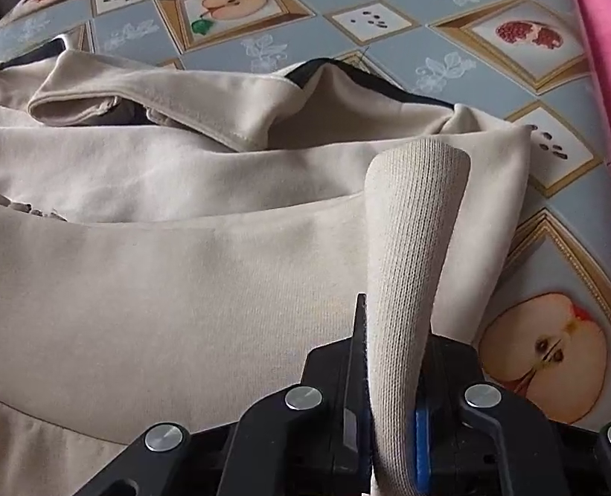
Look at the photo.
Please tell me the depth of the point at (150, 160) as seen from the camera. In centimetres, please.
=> 25.9 centimeters
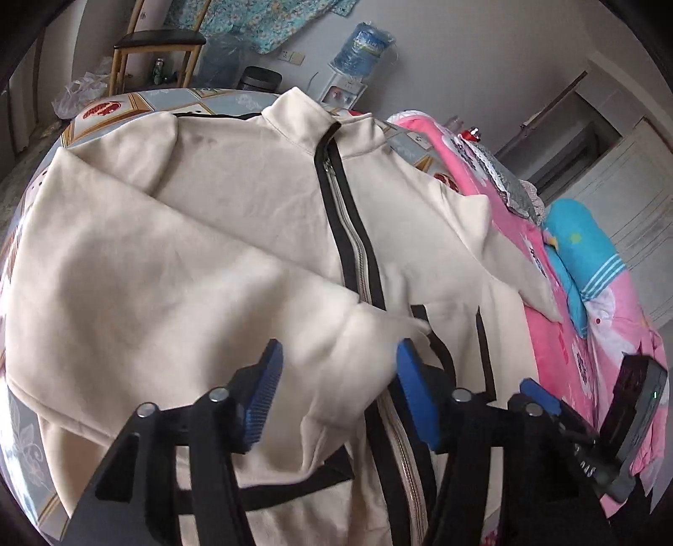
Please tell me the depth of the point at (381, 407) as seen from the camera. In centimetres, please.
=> 16.1 centimeters
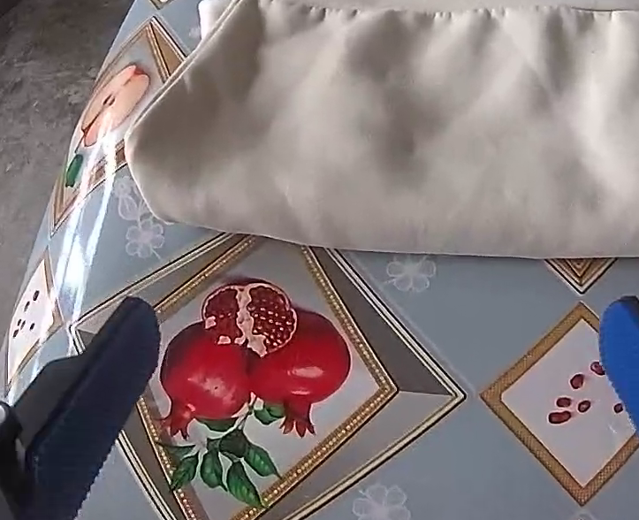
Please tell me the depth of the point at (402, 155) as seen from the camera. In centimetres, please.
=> 25.4 centimeters
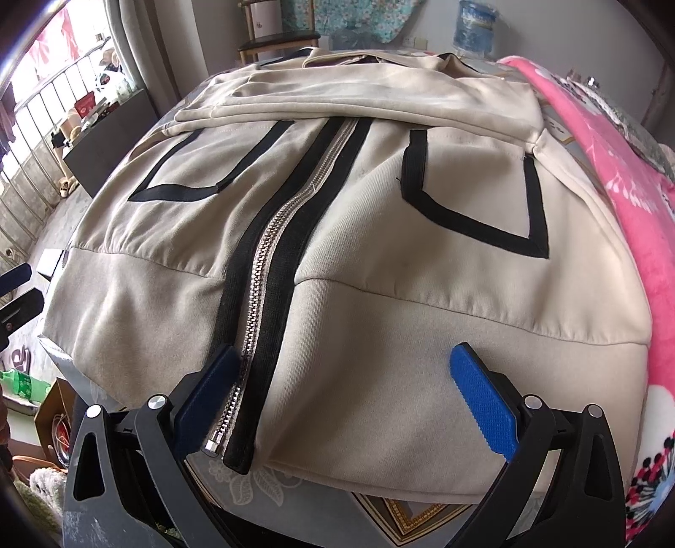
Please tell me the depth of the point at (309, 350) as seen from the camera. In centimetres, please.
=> 9.7 centimeters
